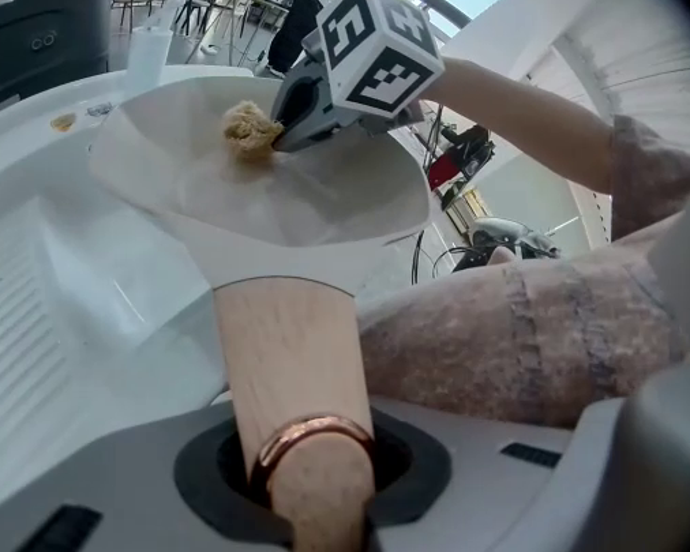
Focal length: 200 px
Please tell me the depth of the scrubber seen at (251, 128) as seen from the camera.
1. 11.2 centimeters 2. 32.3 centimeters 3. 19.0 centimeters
3
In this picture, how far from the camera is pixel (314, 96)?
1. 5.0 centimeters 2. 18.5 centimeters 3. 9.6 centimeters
2
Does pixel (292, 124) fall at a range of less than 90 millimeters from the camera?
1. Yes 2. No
2
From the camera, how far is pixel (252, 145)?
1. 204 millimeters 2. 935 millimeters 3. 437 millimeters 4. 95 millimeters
1
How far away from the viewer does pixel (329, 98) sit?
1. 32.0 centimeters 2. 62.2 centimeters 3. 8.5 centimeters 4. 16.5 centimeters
4
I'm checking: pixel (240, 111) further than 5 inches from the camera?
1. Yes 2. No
1
